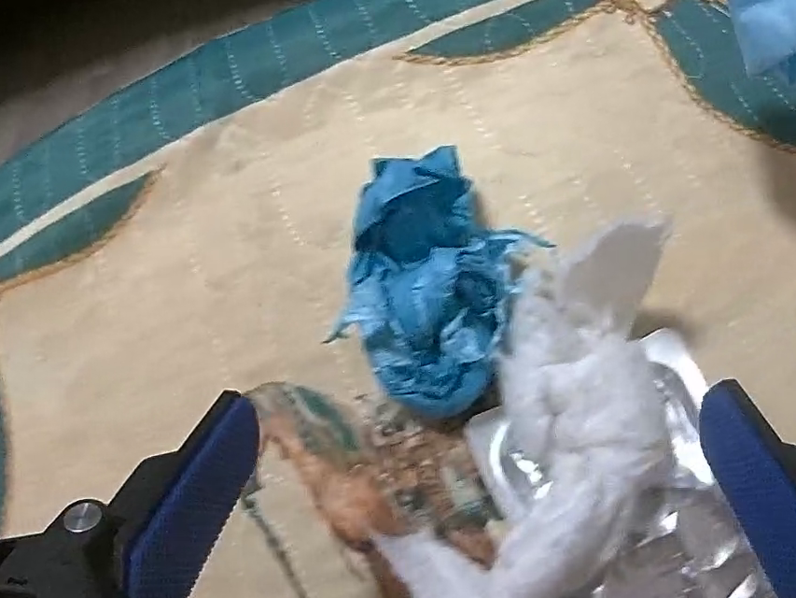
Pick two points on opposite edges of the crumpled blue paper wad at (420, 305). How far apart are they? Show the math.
Real size ≈ 6.6 cm
Edge pixels: (387, 395), (468, 179)
Size in the image = √((468 − 387)² + (395 − 179)²) = 231 px
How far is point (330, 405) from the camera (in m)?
0.164
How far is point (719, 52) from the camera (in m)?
0.215
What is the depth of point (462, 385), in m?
0.149
